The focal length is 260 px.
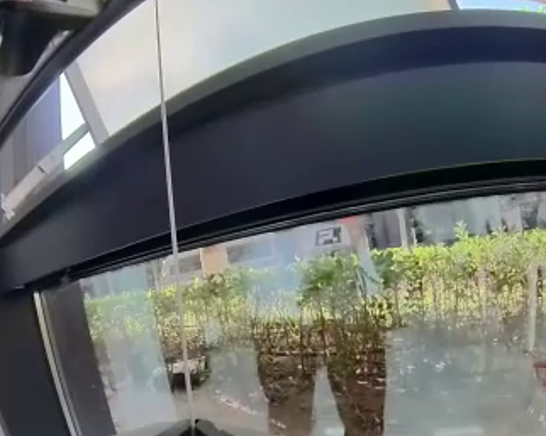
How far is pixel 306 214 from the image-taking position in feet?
0.717

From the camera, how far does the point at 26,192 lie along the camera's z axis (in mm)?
353

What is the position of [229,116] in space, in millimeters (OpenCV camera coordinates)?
(-26, -68, 173)

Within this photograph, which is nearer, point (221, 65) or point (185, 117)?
point (185, 117)

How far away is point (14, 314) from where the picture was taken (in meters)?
0.276

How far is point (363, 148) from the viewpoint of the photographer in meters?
0.154

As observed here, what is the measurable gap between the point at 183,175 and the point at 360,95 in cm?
12.3

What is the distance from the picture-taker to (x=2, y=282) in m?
0.250

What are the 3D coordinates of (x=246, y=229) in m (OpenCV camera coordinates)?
(-0.023, 0.010, 0.234)

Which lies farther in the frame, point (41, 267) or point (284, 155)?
point (41, 267)

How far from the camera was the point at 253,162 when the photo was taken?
0.552 ft

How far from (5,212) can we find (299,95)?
1.571 ft

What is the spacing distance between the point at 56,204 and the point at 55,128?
17.43 inches

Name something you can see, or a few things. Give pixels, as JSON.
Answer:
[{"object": "thin cord", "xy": [167, 163]}]

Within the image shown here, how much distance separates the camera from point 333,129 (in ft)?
0.520

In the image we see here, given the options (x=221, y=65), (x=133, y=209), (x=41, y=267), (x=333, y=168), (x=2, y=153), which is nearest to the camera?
(x=333, y=168)

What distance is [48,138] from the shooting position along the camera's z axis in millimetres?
446

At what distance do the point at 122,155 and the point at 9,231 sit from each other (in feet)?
0.734
